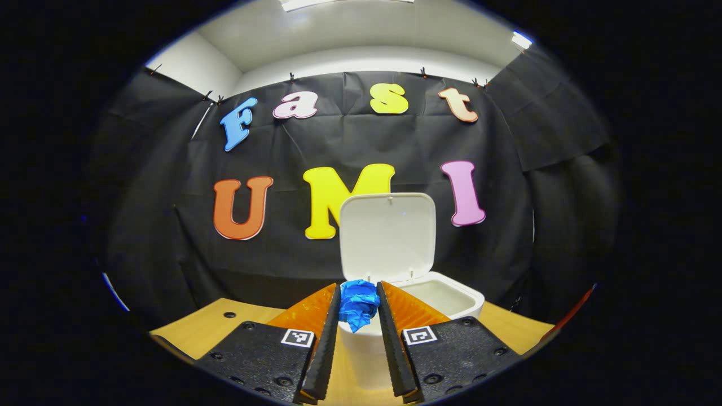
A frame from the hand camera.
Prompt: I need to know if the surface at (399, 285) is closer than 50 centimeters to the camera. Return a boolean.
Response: True

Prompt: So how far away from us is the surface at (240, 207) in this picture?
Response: 58.5 centimeters, roughly.

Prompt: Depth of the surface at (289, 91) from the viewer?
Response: Its depth is about 67.0 centimeters.

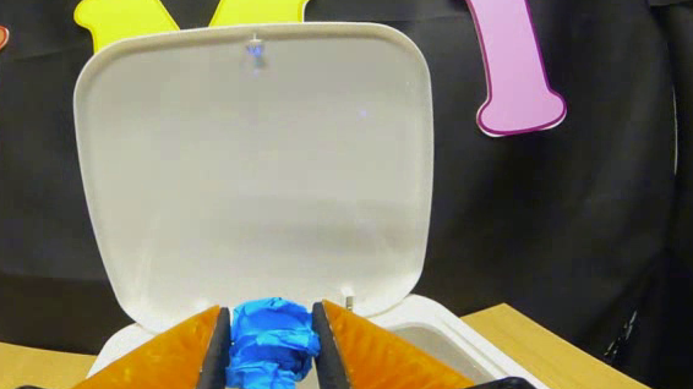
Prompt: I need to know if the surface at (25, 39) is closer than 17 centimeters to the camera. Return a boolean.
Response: False

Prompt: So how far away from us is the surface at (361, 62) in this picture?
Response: 17.8 centimeters, roughly.

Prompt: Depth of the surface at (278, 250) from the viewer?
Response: Its depth is about 19.9 centimeters.

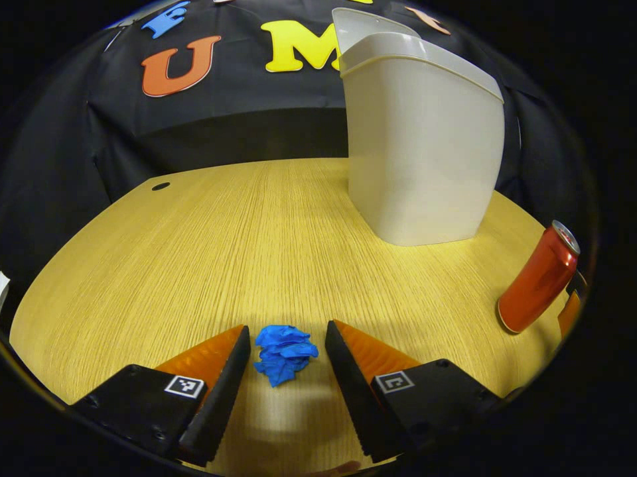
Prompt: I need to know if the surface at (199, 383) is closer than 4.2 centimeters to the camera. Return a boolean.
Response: False

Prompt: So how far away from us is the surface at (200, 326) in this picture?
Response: 14.0 centimeters, roughly.

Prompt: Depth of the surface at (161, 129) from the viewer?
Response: Its depth is about 42.5 centimeters.

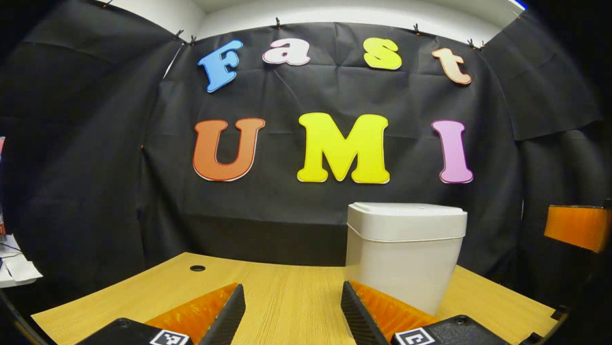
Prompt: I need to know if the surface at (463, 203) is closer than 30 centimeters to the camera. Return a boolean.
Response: False

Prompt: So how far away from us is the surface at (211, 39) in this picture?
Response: 89.1 centimeters, roughly.

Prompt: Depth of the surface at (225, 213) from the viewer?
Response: Its depth is about 71.4 centimeters.

